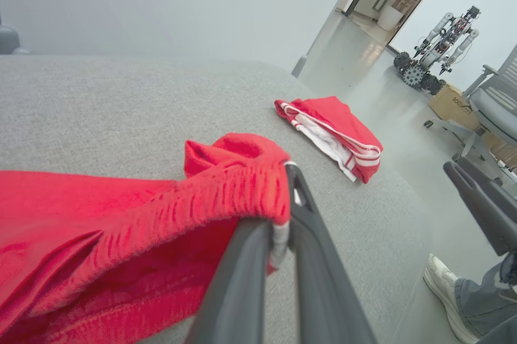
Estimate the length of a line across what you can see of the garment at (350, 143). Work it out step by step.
Actual size ~ 16.0 cm
Edge pixels: (301, 99), (377, 168)
Size in pixels = sqrt((377 - 301)**2 + (168 - 99)**2) = 103 px
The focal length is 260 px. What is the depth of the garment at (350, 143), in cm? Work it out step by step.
Depth = focal length * actual size / size in pixels = 260 * 16.0 / 103 = 40.4 cm
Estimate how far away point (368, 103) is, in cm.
199.0
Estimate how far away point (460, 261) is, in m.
1.12
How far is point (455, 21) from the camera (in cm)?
281.4
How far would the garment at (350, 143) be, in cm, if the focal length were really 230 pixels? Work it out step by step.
Depth = focal length * actual size / size in pixels = 230 * 16.0 / 103 = 35.7 cm
